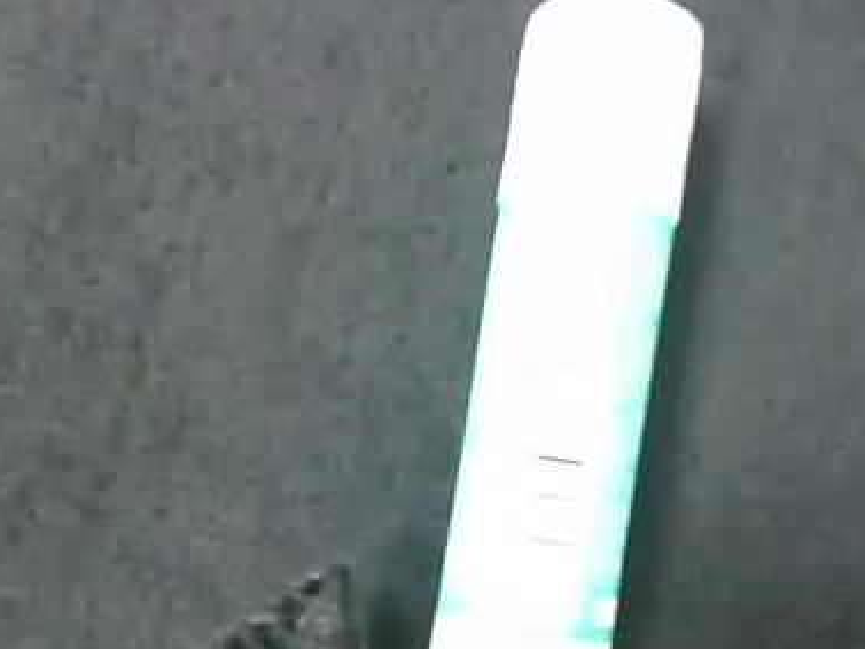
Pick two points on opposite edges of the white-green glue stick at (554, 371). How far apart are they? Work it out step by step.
True span ≈ 2.4 cm
Opposite edges: (475, 359), (649, 387)
Span in the image = √((649 − 475)² + (387 − 359)²) = 176 px
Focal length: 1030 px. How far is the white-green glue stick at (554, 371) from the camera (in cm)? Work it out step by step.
Distance from the camera = focal length × true span / span in the image = 1030 × 2.4 / 176 = 14.0 cm
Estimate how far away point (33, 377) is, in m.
0.159
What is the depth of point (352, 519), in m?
0.154
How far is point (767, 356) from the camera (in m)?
0.152
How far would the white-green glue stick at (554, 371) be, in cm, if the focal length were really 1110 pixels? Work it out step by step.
Distance from the camera = focal length × true span / span in the image = 1110 × 2.4 / 176 = 15.1 cm
